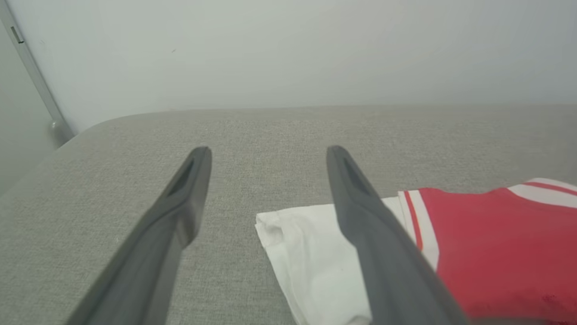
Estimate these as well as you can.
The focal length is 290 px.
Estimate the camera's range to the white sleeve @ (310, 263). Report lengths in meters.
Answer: Approx. 0.211 meters
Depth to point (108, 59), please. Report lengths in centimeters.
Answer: Approx. 61.2 centimeters
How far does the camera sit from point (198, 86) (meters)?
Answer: Approx. 0.640 meters
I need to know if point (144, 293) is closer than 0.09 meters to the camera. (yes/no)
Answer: Yes
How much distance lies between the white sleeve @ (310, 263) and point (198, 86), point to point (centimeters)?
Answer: Approx. 53.9 centimeters
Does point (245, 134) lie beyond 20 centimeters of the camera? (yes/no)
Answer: Yes
